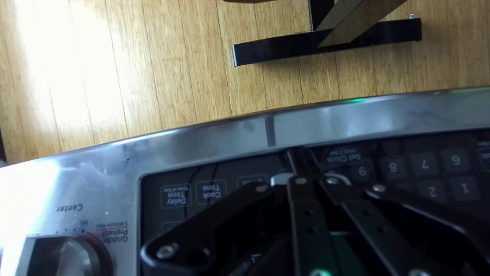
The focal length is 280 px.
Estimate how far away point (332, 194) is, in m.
0.116
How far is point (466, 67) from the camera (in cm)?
103.5
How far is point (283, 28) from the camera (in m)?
1.037
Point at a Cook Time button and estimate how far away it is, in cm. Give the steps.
Position in the image: (211, 189)
Edges: (196, 193), (226, 190)
Size in pixels = sqrt((226 - 196)**2 + (193 - 190)**2) = 30 px
True size ~ 1.9 cm
Depth = focal length * true size / size in pixels = 280 * 1.9 / 30 = 17.7 cm
